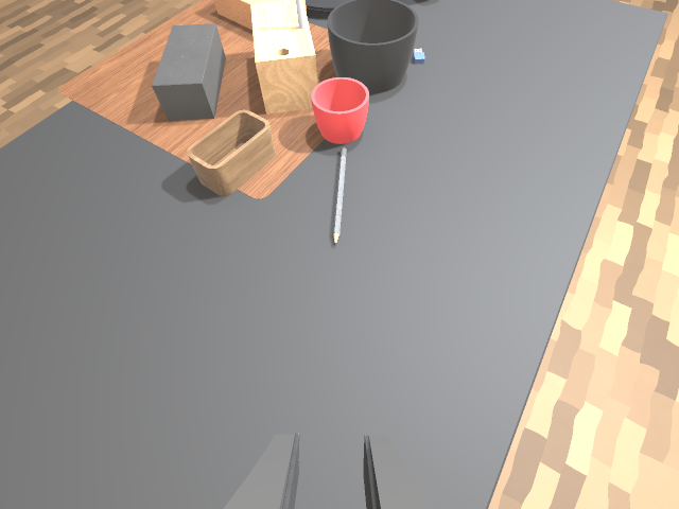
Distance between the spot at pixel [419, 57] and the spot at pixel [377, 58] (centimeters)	12.0 cm
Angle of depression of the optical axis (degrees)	57°
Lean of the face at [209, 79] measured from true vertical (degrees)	0°
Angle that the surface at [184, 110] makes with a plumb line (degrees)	0°
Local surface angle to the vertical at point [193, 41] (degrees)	90°
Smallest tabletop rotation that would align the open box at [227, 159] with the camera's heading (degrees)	40°
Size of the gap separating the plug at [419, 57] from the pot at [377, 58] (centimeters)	1.8 cm
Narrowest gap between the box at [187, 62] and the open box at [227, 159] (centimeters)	6.5 cm
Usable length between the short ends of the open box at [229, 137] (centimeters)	8.7 cm
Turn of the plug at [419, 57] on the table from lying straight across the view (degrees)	90°
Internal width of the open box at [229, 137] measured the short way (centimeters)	4.3 cm
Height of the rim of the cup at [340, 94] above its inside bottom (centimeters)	5.2 cm
